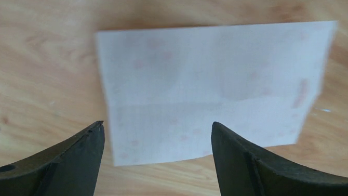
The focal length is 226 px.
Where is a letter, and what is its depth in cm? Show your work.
Pixel: (210, 81)
Edges: (105, 98), (321, 89)
Apparent span = sqrt((321 - 105)^2 + (98 - 89)^2) = 216 px
Physical span ≈ 21.9 cm
Depth = focal length * physical span / apparent span = 226 * 21.9 / 216 = 22.9 cm
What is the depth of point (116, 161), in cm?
24.1
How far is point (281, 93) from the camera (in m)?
0.227
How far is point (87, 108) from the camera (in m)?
0.208
